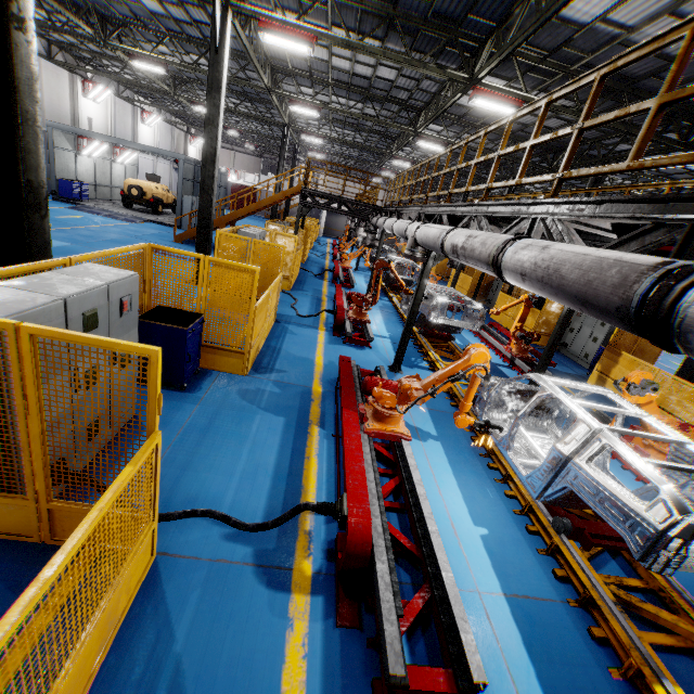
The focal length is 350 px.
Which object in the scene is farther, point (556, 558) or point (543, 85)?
point (543, 85)

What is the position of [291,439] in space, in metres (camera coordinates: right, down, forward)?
(-0.90, 1.50, 5.60)

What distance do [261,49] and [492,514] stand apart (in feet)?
59.8

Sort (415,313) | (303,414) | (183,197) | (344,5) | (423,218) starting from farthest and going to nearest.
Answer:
(183,197) > (344,5) > (423,218) > (415,313) > (303,414)

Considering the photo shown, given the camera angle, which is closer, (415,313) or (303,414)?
(303,414)

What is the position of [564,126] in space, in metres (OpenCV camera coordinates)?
(9.51, -9.65, 15.17)

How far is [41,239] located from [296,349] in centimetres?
534

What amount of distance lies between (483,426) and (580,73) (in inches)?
473

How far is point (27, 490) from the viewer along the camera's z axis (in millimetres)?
3113

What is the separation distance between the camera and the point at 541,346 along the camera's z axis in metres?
15.8

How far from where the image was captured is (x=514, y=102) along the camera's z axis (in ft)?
35.6

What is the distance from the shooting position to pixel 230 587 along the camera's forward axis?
3.34 m

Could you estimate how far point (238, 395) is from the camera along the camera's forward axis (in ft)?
21.1

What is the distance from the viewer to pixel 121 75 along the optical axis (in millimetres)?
26219

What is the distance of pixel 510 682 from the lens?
124 inches

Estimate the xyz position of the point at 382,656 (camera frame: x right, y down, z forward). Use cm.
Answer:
(31, 270, 303)

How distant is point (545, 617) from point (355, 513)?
239cm

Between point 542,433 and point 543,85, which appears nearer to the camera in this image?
point 542,433

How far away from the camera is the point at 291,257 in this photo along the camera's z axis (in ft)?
46.3

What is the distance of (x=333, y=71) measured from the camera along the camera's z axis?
15602mm

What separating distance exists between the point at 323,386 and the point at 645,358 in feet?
38.4

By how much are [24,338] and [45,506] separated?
166cm

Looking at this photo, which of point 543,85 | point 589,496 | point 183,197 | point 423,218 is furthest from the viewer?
point 183,197
